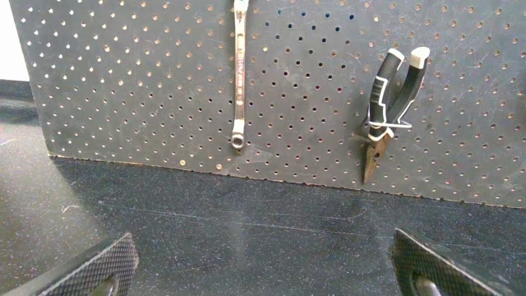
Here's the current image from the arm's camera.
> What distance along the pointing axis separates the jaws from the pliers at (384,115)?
20.5 cm
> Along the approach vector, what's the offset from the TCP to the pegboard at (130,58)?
26.3 cm
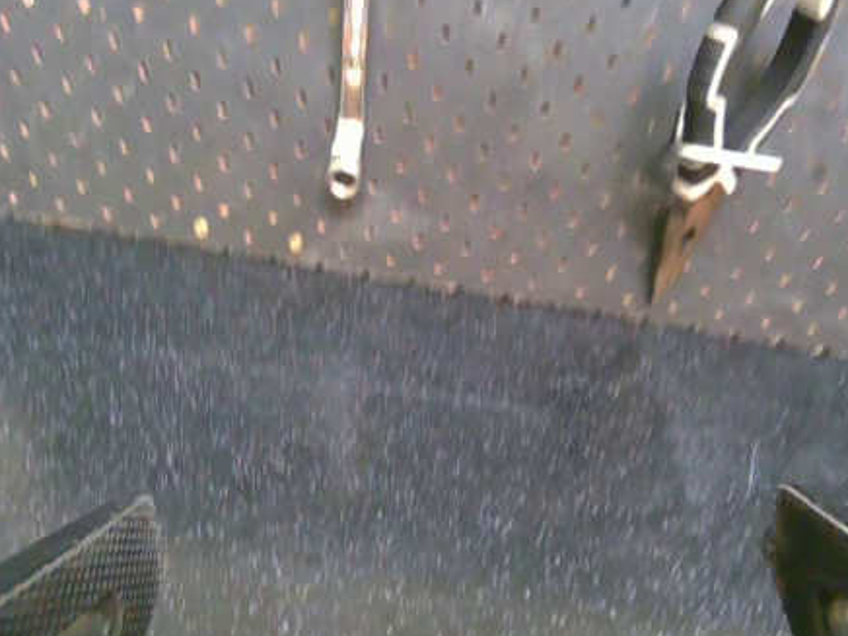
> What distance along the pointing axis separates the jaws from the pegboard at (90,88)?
24.3 cm
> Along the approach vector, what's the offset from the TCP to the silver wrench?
23.9 cm
